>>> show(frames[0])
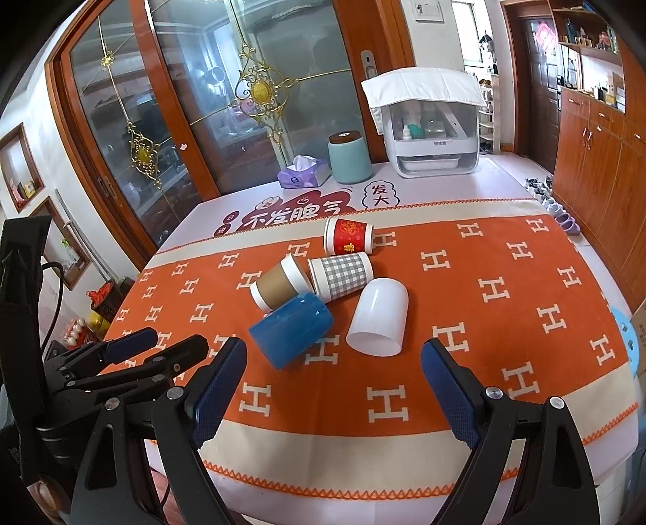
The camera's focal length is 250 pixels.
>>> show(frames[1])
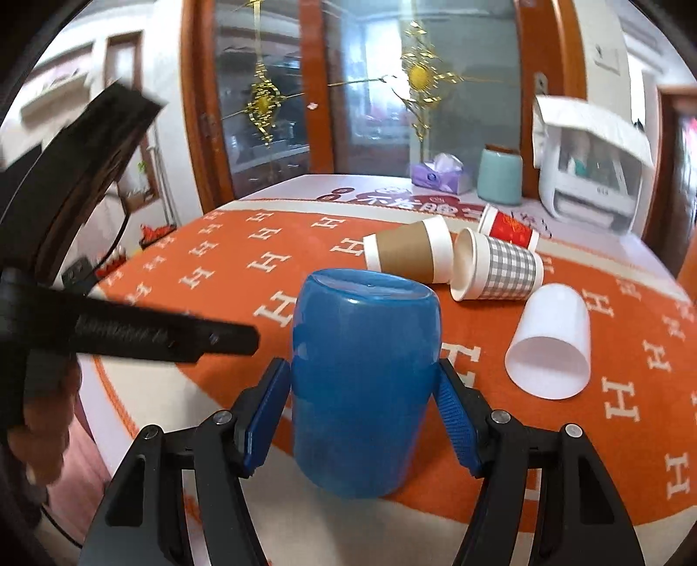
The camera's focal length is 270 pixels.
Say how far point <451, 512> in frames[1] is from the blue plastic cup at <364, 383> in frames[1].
110 mm
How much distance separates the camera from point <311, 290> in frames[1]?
97 mm
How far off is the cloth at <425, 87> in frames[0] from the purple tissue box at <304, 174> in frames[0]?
432 mm
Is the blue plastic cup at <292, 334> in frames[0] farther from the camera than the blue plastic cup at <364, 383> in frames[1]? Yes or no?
yes
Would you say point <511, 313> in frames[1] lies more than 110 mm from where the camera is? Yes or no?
yes
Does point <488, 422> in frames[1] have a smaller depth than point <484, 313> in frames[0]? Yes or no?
yes
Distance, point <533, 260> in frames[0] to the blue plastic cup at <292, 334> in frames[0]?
437 mm
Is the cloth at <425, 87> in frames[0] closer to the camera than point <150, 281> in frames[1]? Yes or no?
no
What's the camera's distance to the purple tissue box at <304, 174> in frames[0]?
698 mm
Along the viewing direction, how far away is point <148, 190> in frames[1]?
1215 mm
